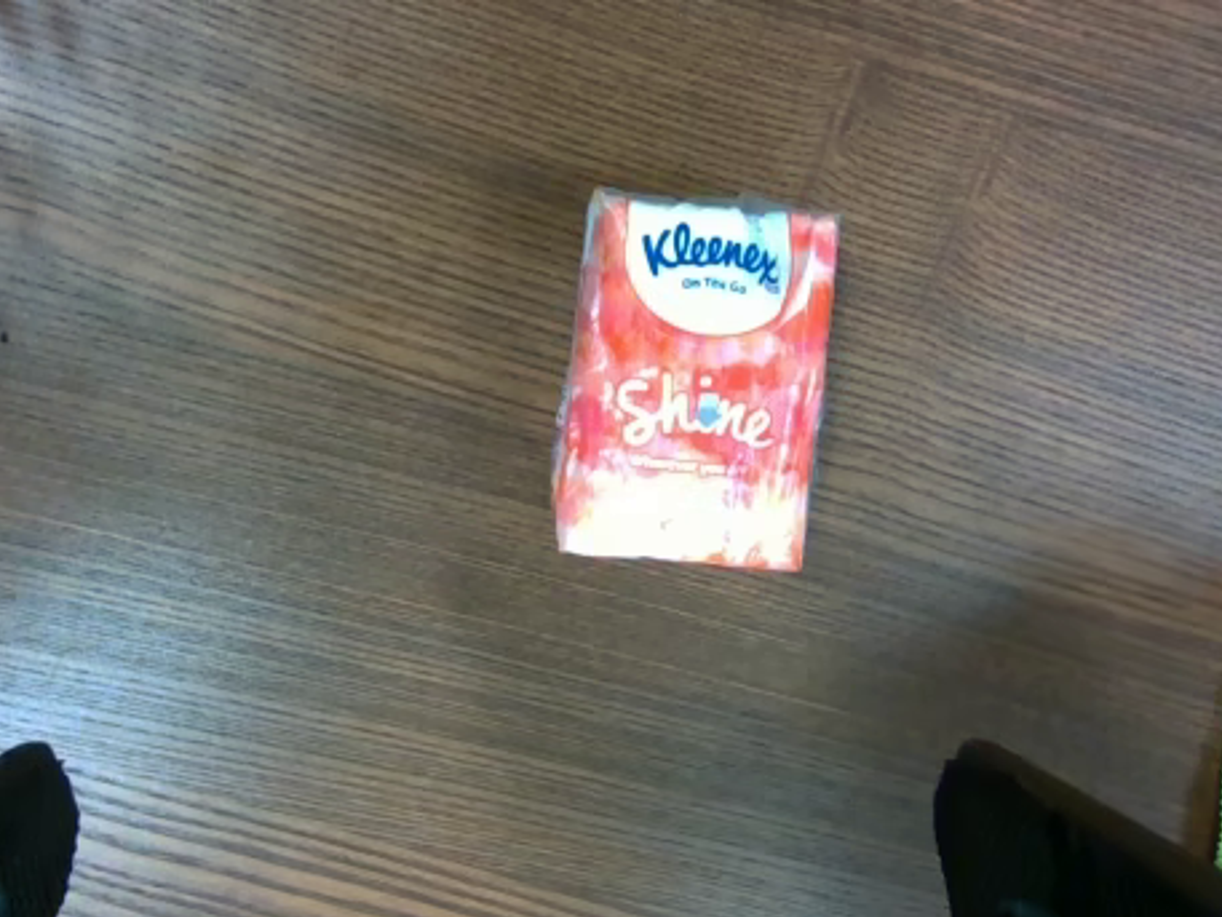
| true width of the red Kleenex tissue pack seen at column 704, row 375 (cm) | 5.1 |
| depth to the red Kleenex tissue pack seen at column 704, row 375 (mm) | 174 |
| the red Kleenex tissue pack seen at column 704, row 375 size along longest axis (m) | 0.073 |
